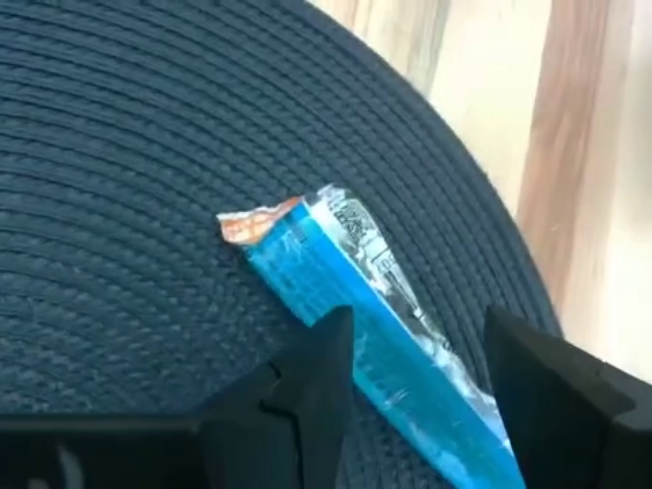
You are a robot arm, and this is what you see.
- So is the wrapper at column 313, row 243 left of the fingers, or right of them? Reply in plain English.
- To grasp the wrapper at column 313, row 243, the jaws have to slide left.
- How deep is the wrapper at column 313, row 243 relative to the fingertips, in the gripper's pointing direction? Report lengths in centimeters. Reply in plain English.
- For the fingertips to be even with the wrapper at column 313, row 243, the arm must advance 1.5 centimeters.
